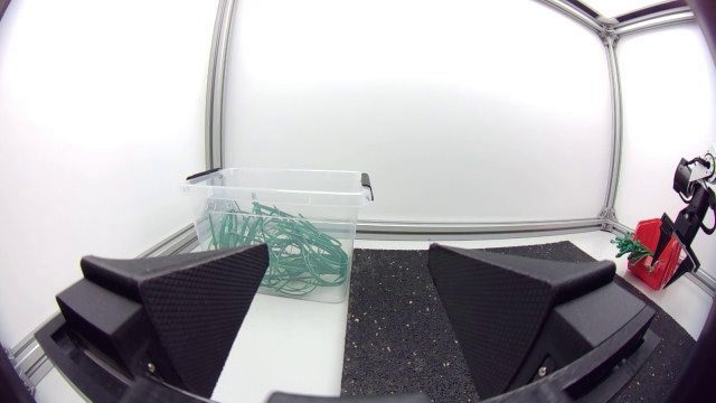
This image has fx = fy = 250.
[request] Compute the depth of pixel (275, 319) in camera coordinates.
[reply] 12 inches
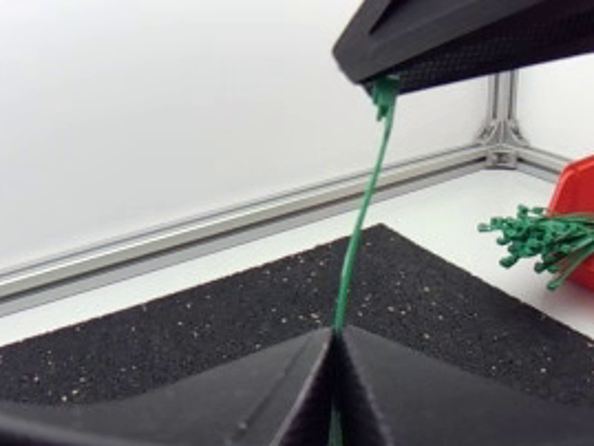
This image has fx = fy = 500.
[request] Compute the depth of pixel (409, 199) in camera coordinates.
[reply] 28 inches
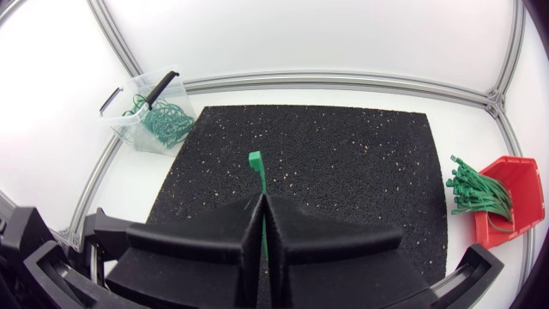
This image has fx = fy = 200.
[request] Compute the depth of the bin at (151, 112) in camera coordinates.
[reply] 15 inches
